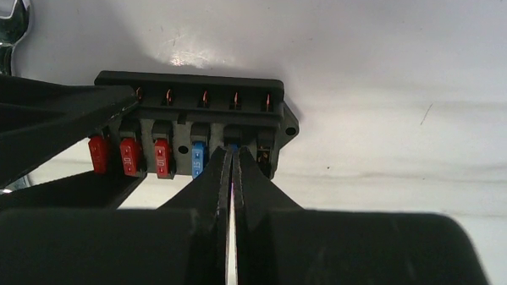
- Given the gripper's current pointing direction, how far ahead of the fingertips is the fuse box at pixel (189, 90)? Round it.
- 3 cm
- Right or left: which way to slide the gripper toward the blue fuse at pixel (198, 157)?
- left
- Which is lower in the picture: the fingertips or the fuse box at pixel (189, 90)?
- the fingertips
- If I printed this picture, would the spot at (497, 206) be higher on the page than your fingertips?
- no
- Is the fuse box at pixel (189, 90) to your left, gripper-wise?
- yes
